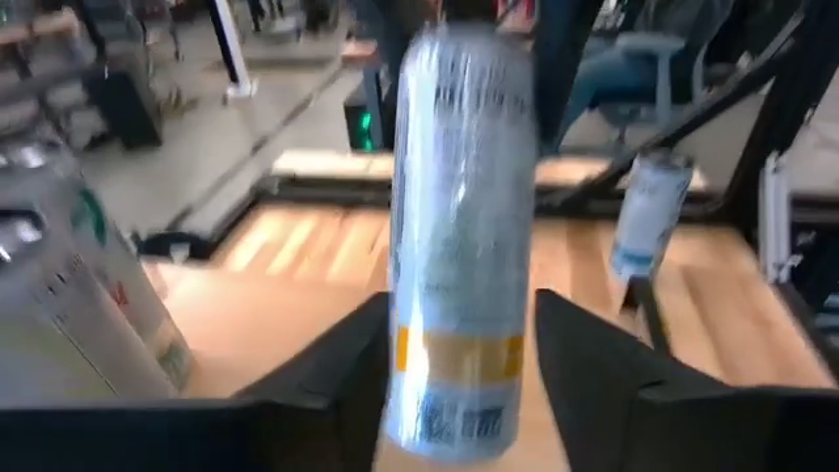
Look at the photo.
wrist camera vertical offset from the gripper axis to the canned beverage at pixel <74, 353>
(in inches) Answer in a sentence. I'd say 1.0 in down.
What distance is the can at pixel <662, 169> from the robot's fingertips (inches)? Tell me briefly. Around 15.8 in, I'd say.
Left or right: which way must the jaws travel to line up with the canned beverage at pixel <74, 353>? Answer in a sentence. I'd say left.
How far forward, along the gripper's axis, is the canned beverage at pixel <74, 353> from the tips of the jaws (inches)? Tell me briefly. Estimated 0.8 in.
